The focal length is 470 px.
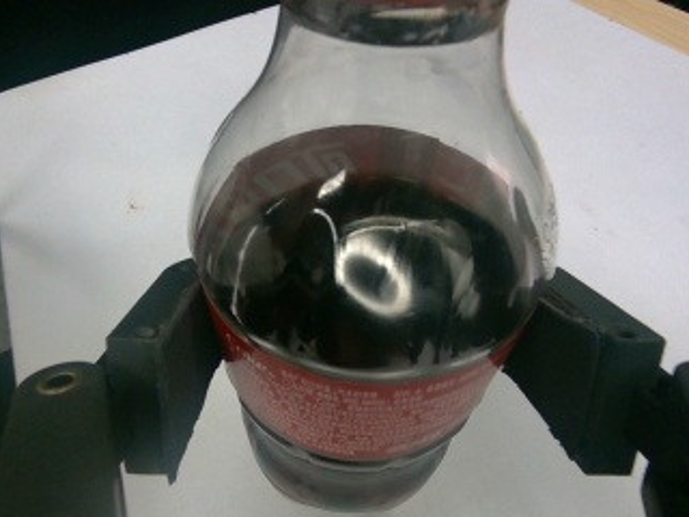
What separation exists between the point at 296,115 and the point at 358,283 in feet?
0.08

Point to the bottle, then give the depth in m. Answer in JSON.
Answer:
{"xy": [375, 291], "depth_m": 0.066}

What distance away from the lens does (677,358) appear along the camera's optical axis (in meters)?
0.22

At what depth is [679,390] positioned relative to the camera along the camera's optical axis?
67 millimetres

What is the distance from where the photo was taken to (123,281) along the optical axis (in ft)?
0.83

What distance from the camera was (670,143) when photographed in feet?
0.99

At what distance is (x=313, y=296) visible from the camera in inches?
2.61

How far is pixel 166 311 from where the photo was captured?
0.244 feet

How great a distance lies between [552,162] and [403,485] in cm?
24.9

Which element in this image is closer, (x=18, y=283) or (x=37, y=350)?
(x=37, y=350)

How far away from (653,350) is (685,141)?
29.7 cm

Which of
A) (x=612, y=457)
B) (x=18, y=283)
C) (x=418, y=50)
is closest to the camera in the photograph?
(x=418, y=50)

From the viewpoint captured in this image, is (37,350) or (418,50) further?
(37,350)

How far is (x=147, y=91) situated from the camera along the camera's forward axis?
361 mm

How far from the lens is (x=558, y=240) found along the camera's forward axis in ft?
0.85

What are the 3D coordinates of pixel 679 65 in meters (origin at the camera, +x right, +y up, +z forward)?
(0.242, 0.140, 0.352)

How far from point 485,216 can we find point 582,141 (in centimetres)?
28.2

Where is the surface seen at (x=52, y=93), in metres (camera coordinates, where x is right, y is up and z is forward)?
(-0.238, 0.135, 0.365)
